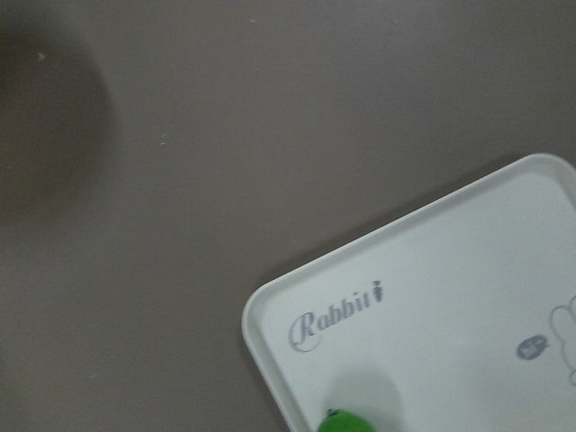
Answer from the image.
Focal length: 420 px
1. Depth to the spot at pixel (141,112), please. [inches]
That's 13.9 inches.
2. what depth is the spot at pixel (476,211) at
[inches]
It's about 13.8 inches away.
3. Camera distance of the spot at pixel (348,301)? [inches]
Estimated at 13.4 inches.
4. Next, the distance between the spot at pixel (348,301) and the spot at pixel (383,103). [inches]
6.7 inches
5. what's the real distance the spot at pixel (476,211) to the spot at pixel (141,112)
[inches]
About 11.5 inches apart.
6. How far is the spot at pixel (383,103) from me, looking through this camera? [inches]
14.2 inches, roughly.
